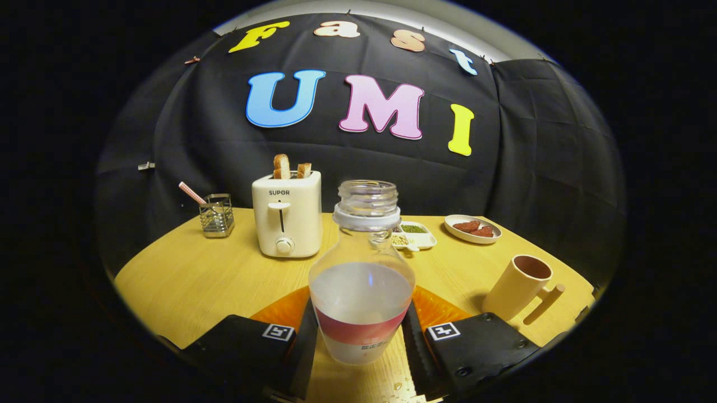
Can you see whether the spot at <376, 148> or the bottle at <361, 291> is farther from the camera? Answer: the spot at <376, 148>
How far back is the spot at <324, 129> relative to the spot at <421, 332>, as seen by the camera? Answer: 0.546 m
Quick one: depth of the spot at <385, 323>? Answer: 0.083 m
